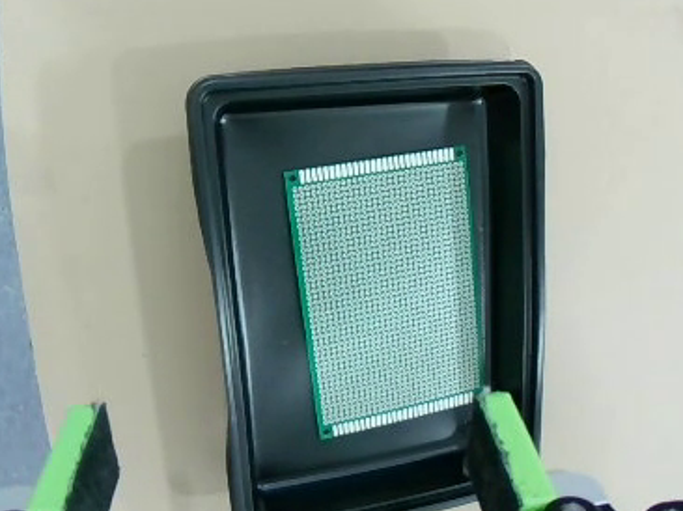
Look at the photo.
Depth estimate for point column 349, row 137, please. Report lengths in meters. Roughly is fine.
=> Approx. 0.27 metres
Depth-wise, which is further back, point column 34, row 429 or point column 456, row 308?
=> Point column 34, row 429
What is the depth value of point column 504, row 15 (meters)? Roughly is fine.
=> Approx. 0.28 metres
